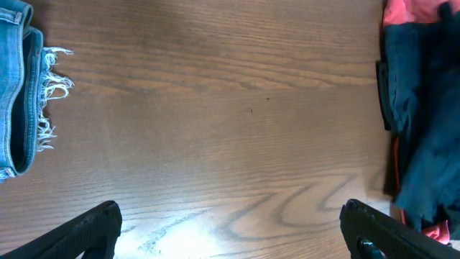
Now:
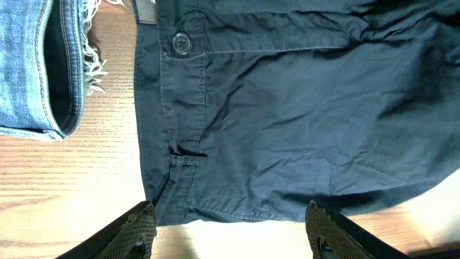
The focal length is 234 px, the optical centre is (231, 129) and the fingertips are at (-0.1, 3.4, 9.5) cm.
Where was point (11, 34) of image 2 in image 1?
out of view
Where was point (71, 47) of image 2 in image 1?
[29, 116]
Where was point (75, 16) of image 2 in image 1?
[34, 97]
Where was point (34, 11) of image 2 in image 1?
[8, 91]
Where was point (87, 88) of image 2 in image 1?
[38, 145]
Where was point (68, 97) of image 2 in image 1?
[23, 151]
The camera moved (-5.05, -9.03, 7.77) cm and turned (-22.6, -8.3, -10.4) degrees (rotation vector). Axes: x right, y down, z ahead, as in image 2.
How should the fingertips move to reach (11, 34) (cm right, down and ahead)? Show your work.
Match in image 1: out of view, so can't triangulate
Depth ≈ 13.1 cm
Right of the camera ≈ -12.5 cm
Down from the camera ≈ -5.4 cm
From the fingertips = (right, down, depth) − fingertips = (-12.5, -5.4, 13.1) − (-0.1, 3.4, 9.5) = (-12.4, -8.8, 3.6) cm
Is that point where the fingertips would close? no
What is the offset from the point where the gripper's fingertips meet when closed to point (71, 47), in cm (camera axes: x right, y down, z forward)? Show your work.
Match in image 1: (29, 116)
Lens distortion: small
With the camera's turn undone = (29, 116) rotated by (22.6, 8.3, 10.4) degrees = (74, -13)
Disparity in y = -13 − 47 = -60 px
Pixels from centre = -13 − 129 = -142 px
Depth = (focal length × move down − pixels from centre × move ahead) ÷ disparity = (234 × (-9.03) − (-142) × 7.77) ÷ (-60) = (-2113.02 − (-1103.34)) ÷ (-60) = -1009.68 ÷ (-60) = 16.8 cm
Right of the camera ≈ -11.6 cm
Down from the camera ≈ -6.0 cm
From the fingertips = (right, down, depth) − fingertips = (-11.6, -6.0, 16.8) − (-0.1, 3.4, 9.5) = (-11.5, -9.4, 7.3) cm
Is that point where the fingertips would close? no
